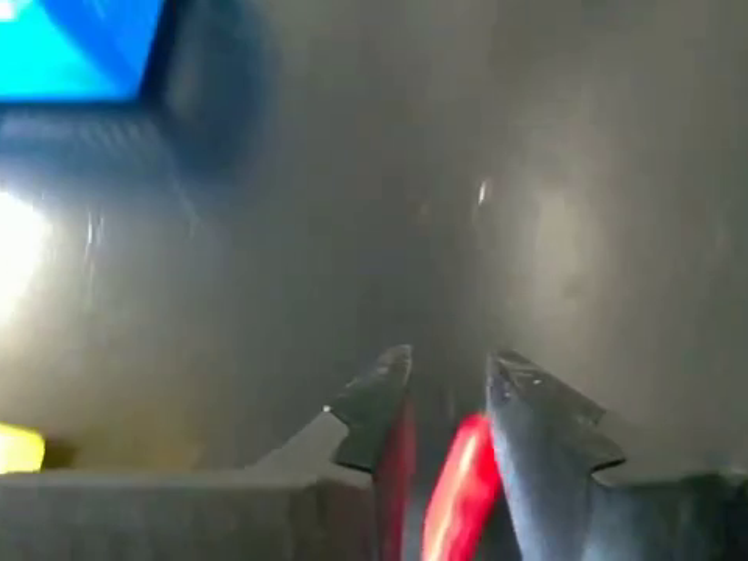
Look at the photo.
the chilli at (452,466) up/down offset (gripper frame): Down by 3 cm.
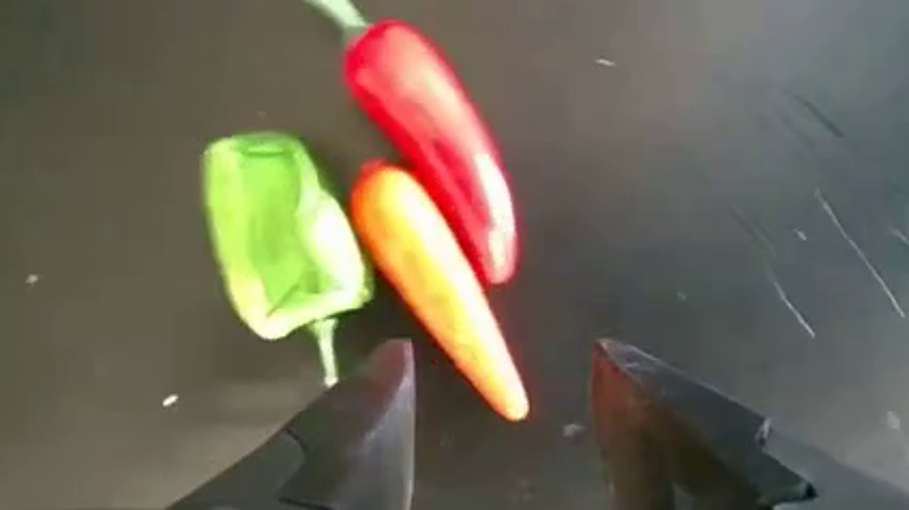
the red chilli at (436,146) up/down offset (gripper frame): Up by 3 cm.
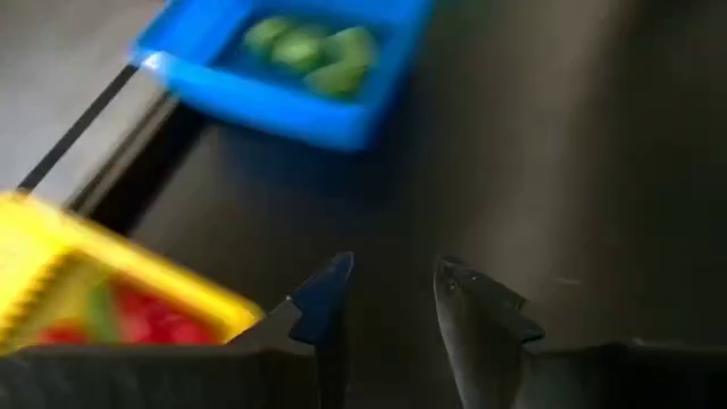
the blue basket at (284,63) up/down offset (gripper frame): Up by 6 cm.
